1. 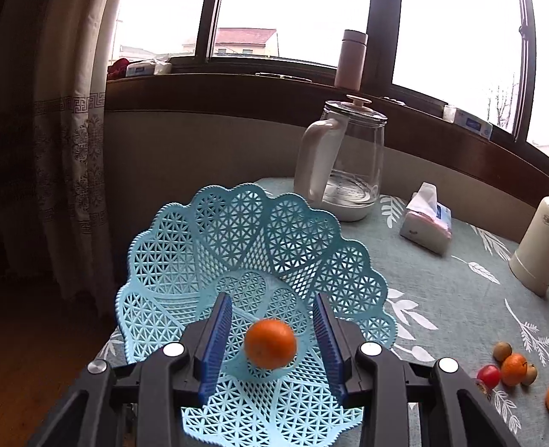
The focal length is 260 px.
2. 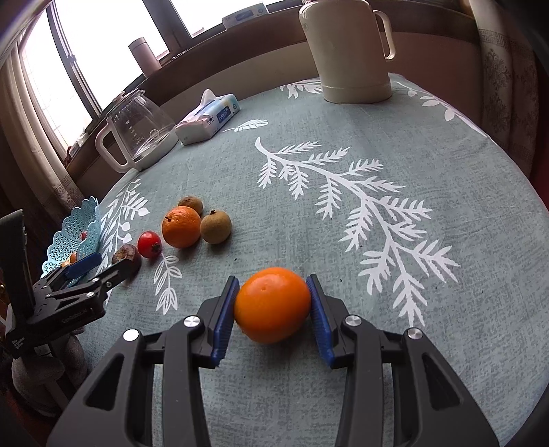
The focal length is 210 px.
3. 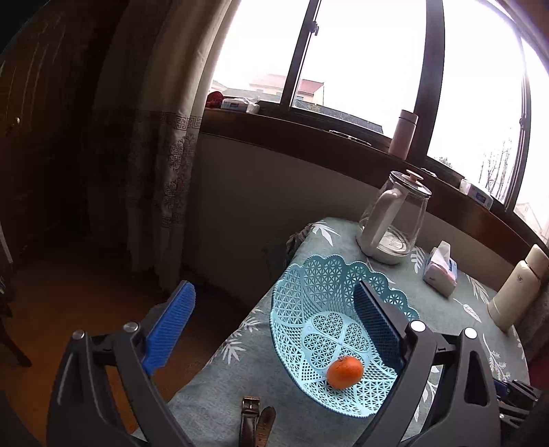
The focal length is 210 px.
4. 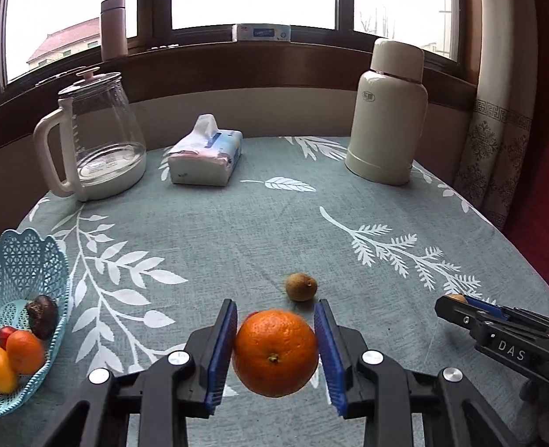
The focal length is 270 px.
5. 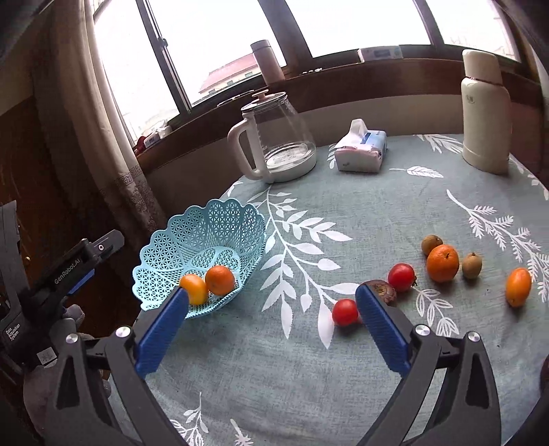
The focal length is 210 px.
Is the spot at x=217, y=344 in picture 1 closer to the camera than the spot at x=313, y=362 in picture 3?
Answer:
yes
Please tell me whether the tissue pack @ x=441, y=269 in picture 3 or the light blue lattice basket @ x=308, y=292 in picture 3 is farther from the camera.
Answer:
tissue pack
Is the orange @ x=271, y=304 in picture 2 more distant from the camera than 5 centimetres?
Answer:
yes
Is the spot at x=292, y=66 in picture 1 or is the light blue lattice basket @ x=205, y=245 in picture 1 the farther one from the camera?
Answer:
spot at x=292, y=66 in picture 1
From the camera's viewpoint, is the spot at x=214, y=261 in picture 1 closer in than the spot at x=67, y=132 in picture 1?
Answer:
yes
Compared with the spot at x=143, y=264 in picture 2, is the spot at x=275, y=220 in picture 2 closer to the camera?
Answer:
yes
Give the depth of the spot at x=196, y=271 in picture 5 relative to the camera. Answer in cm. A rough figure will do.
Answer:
31
